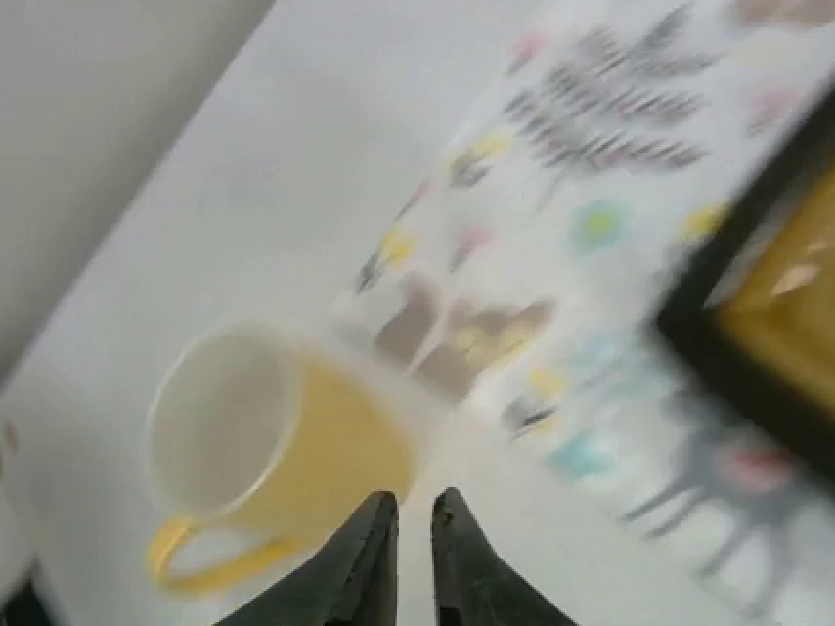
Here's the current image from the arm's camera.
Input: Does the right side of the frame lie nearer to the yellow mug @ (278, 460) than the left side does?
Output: No
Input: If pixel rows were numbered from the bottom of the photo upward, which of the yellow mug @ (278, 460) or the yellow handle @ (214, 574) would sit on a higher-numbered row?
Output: The yellow mug
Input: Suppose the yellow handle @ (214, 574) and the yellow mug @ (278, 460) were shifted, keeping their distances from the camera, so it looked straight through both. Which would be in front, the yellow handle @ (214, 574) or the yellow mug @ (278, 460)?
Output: The yellow mug
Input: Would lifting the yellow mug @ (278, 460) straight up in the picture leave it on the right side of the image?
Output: No
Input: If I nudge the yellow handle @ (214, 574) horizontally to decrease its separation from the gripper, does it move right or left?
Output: Right
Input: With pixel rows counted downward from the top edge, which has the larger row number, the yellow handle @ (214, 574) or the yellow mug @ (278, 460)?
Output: The yellow handle
